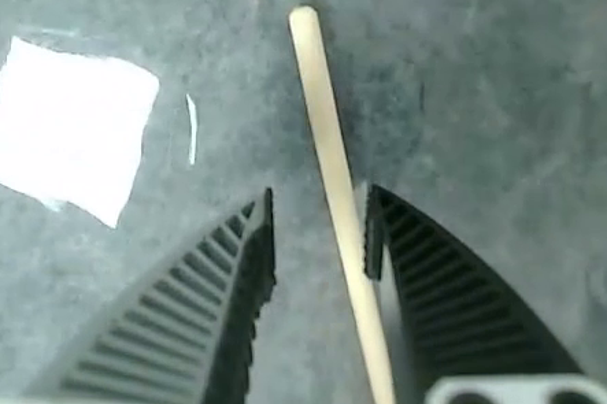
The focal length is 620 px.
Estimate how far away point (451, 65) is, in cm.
13.4
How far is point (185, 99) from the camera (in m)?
0.133
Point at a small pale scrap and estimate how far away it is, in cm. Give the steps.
Pixel: (71, 112)
Edges: (46, 206), (84, 56)
Apparent size = √((84 - 46)² + (206 - 56)²) = 155 px
True size ≈ 3.5 cm
Depth = focal length × true size / apparent size = 620 × 3.5 / 155 = 14.0 cm
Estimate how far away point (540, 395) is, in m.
0.073
